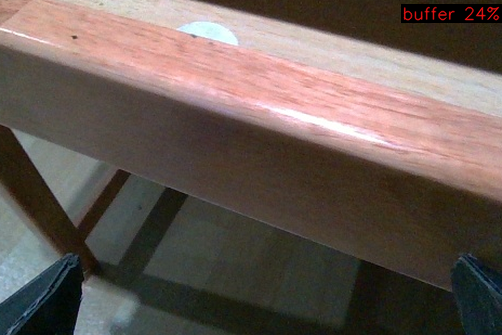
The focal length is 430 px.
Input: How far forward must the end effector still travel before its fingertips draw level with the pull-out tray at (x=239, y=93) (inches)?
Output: Something like 0.6 inches.
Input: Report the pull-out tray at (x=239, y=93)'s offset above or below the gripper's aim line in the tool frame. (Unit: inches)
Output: Shift 1.5 inches up to line up.
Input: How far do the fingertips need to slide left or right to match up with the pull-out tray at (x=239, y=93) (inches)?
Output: Something like 0.2 inches left.
